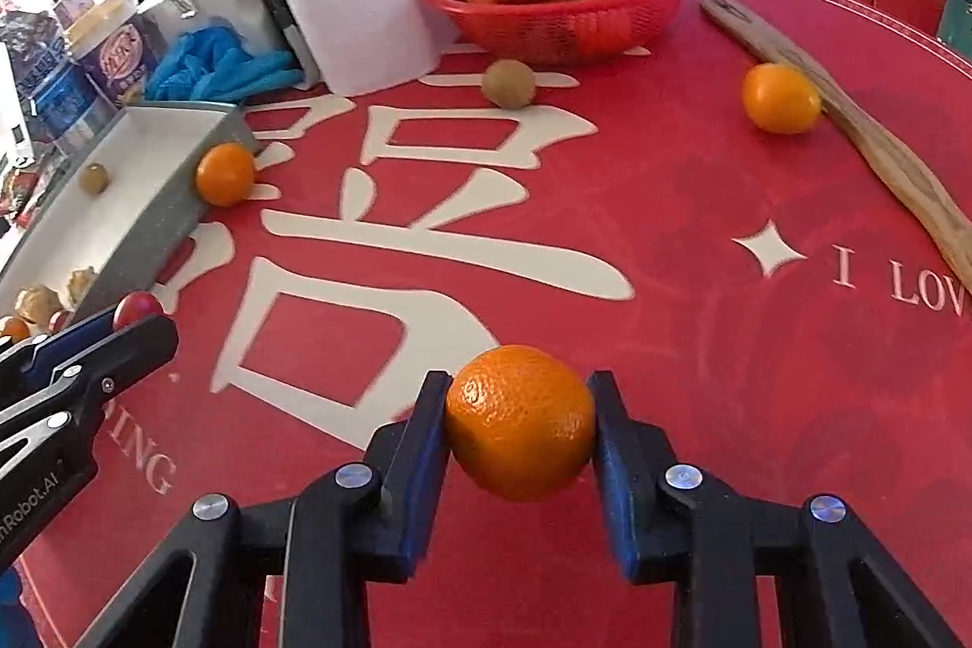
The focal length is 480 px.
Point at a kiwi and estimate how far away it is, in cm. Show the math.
Pixel: (509, 84)
Edge pixels: (498, 107), (520, 62)
Apparent span = sqrt((520 - 498)**2 + (107 - 62)**2) = 50 px
True span ~ 2.5 cm
Depth = focal length * true span / apparent span = 480 * 2.5 / 50 = 24.0 cm
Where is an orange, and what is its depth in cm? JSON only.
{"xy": [520, 421], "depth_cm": 9.2}
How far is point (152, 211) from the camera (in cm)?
20.5
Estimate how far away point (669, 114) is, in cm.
22.0
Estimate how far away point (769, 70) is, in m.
0.18
